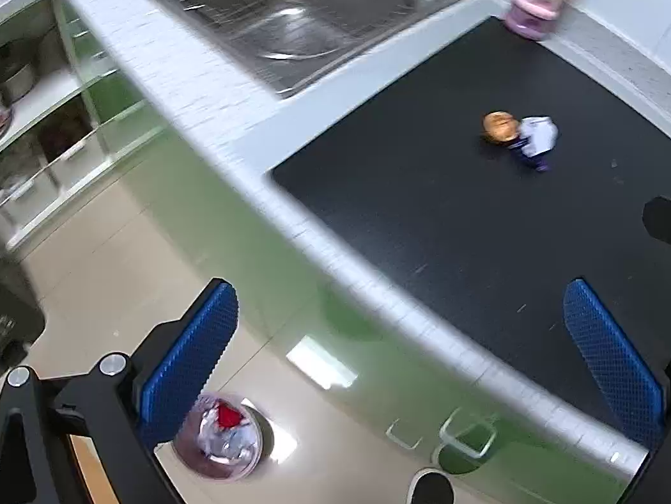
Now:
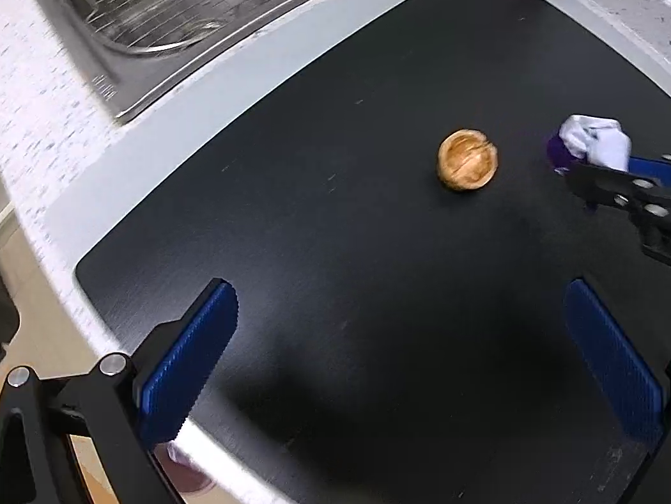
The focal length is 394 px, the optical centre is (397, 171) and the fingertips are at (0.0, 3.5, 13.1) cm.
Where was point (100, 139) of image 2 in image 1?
[272, 105]
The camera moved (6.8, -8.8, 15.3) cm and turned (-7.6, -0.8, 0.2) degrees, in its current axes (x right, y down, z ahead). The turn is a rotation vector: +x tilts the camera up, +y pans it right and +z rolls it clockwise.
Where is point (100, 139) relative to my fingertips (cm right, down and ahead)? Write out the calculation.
In image 1: (272, 105)
Lens distortion: too large to triangulate
Depth by eye: about 19.2 cm
Right of the camera: about -18.4 cm
Down from the camera: about -2.0 cm
Offset = (right, down, depth) - fingertips = (-18.4, -2.0, 19.2) - (0.0, 3.5, 13.1) = (-18.4, -5.5, 6.1) cm
Between the fingers? no
